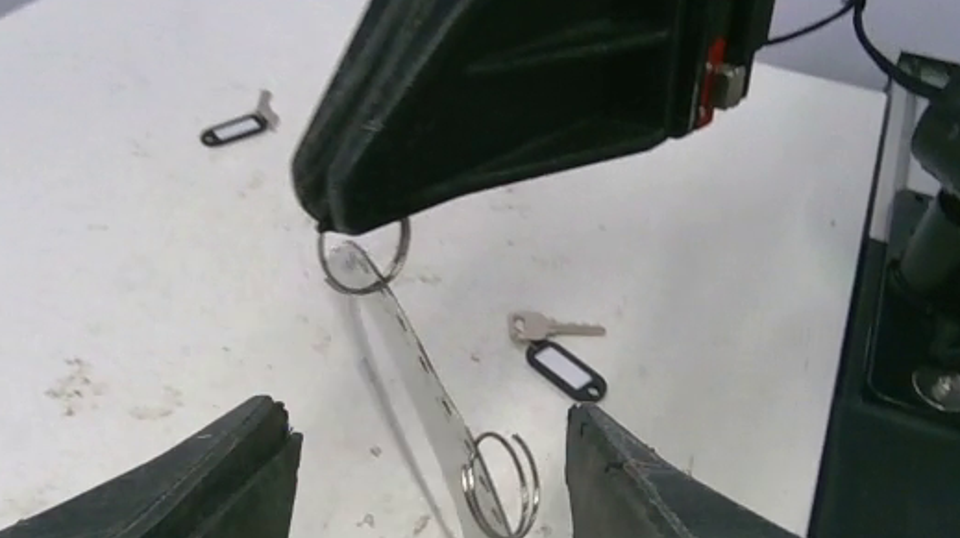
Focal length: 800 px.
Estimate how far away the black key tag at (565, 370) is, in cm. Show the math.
Real span ≈ 4.6 cm
Opposite edges: (532, 344), (600, 398)
Span in pixels = sqrt((600 - 532)^2 + (398 - 344)^2) = 87 px
Depth = focal length * real span / span in pixels = 800 * 4.6 / 87 = 42.3 cm
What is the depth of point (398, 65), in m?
0.147
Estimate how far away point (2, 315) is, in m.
0.435
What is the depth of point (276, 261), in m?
0.472
